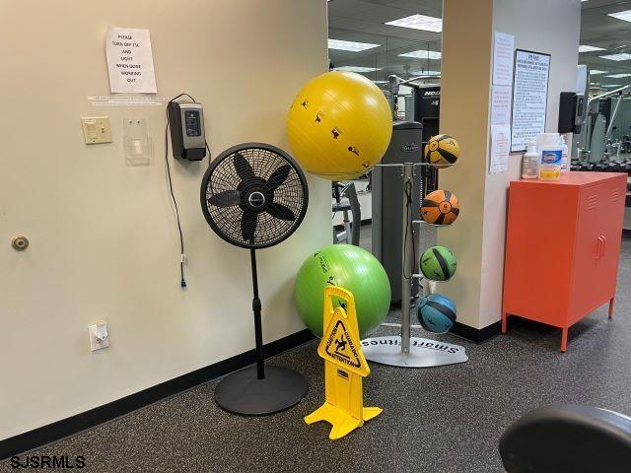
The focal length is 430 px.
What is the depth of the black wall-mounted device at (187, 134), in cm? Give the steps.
Endpoints: (184, 101), (190, 161)
Real size ~ 30.1 cm
Size in pixels = sqrt((190 - 184)**2 + (161 - 101)**2) = 60 px
Depth = focal length * real size / size in pixels = 430 * 30.1 / 60 = 215.7 cm
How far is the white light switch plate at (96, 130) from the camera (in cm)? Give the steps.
Endpoints: (81, 130), (111, 130)
Real size ~ 13.4 cm
Size in pixels = 111 - 81 = 30 px
Depth = focal length * real size / size in pixels = 430 * 13.4 / 30 = 192.1 cm
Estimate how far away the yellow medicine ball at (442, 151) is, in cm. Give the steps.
Endpoints: (424, 151), (460, 151)
Real size ~ 19.5 cm
Size in pixels = 460 - 424 = 36 px
Depth = focal length * real size / size in pixels = 430 * 19.5 / 36 = 232.9 cm
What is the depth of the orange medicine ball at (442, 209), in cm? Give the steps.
Endpoints: (420, 208), (460, 208)
Real size ~ 21.5 cm
Size in pixels = 460 - 420 = 40 px
Depth = focal length * real size / size in pixels = 430 * 21.5 / 40 = 231.1 cm
